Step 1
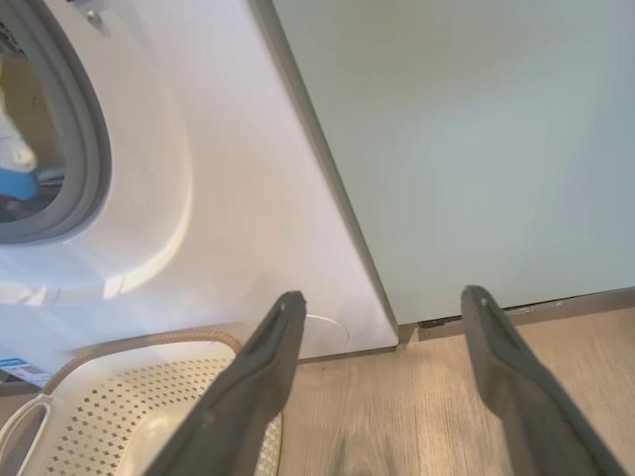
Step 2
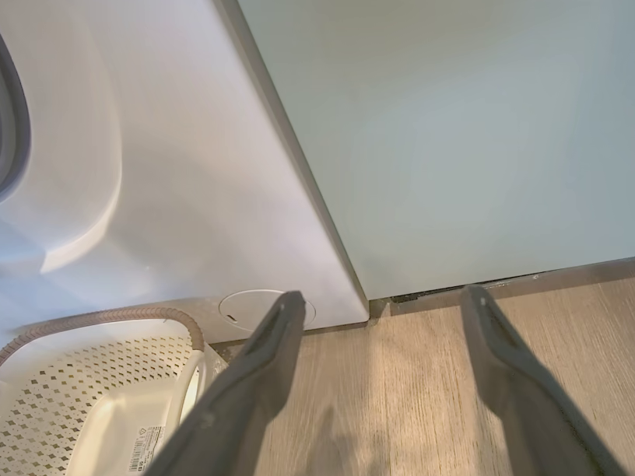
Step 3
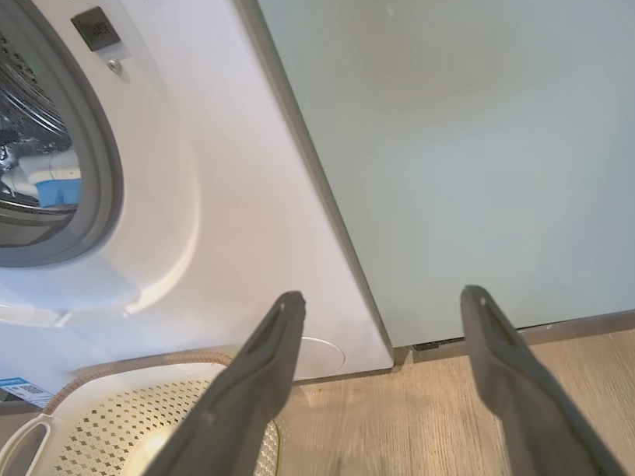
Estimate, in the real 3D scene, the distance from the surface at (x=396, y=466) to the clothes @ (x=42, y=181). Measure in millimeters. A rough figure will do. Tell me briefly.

approx 524 millimeters

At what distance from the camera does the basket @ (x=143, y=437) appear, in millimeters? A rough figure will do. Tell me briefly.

I'd estimate 598 millimeters.

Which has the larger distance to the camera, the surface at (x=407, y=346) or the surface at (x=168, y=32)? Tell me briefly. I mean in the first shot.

The farther one is the surface at (x=407, y=346).

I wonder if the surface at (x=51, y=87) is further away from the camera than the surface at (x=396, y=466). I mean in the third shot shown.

no

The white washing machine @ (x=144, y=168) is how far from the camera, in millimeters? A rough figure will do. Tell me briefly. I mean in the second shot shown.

The white washing machine @ (x=144, y=168) sits about 295 millimeters away.

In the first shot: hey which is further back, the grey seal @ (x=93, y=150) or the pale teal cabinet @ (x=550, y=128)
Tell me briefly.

The grey seal, it's more distant.

